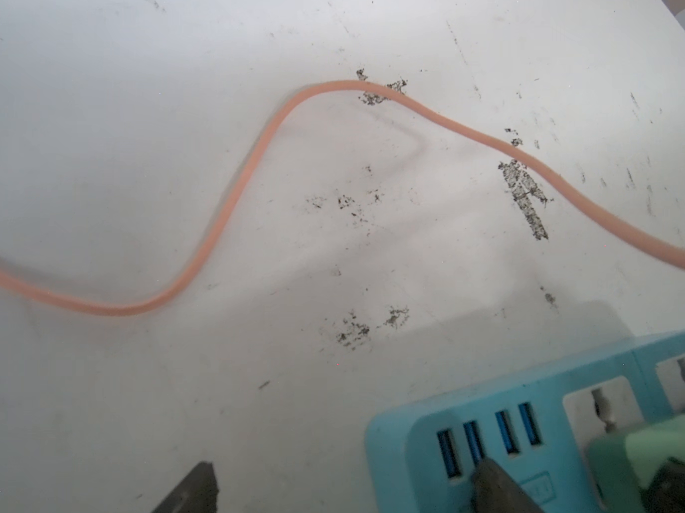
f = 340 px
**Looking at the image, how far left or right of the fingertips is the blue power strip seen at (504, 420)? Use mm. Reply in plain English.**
The off-center distance of the blue power strip seen at (504, 420) from the gripper centerline is 53 mm to the right.

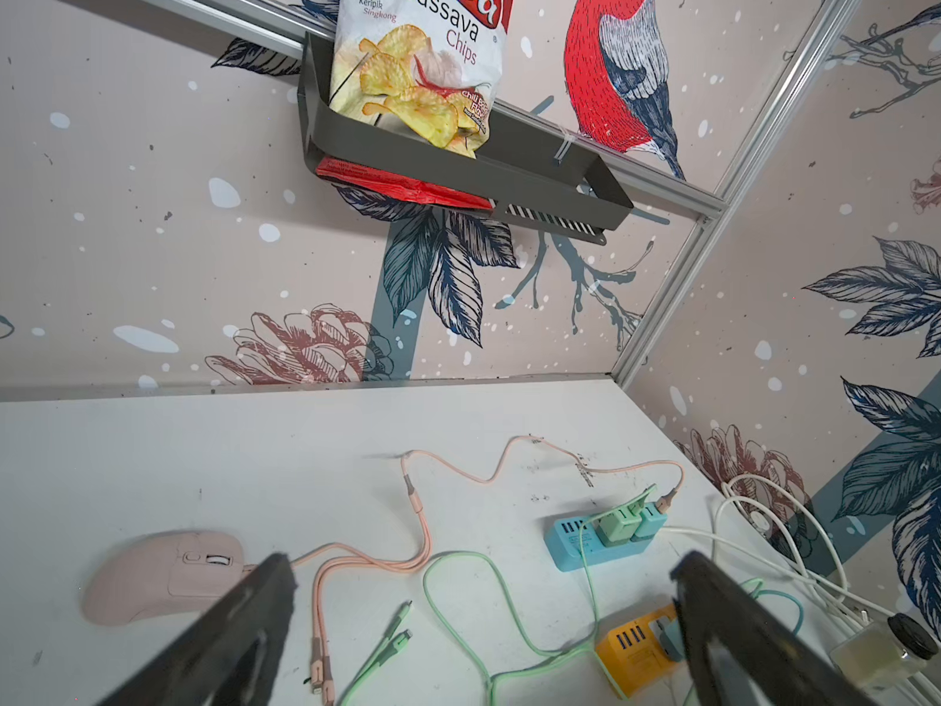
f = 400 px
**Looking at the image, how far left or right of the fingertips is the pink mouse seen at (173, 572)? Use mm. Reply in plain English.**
The off-center distance of the pink mouse seen at (173, 572) from the gripper centerline is 255 mm to the left.

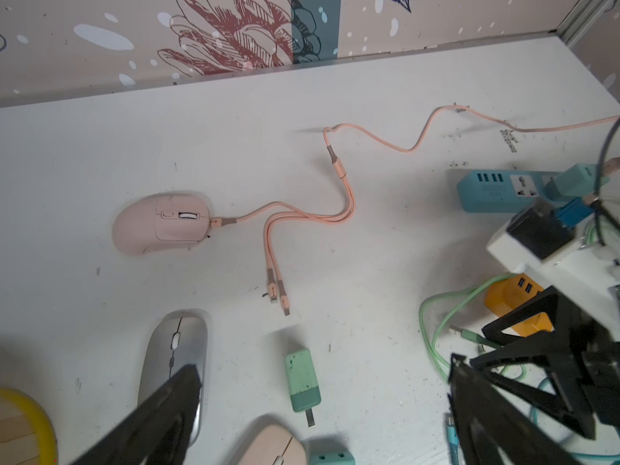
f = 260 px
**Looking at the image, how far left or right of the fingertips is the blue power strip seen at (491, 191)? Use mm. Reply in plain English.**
The off-center distance of the blue power strip seen at (491, 191) from the gripper centerline is 231 mm to the right.

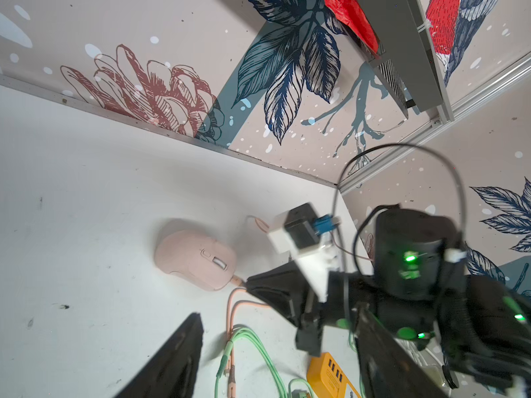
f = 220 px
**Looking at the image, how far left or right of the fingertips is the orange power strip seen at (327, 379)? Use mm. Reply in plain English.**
The off-center distance of the orange power strip seen at (327, 379) from the gripper centerline is 80 mm to the right.

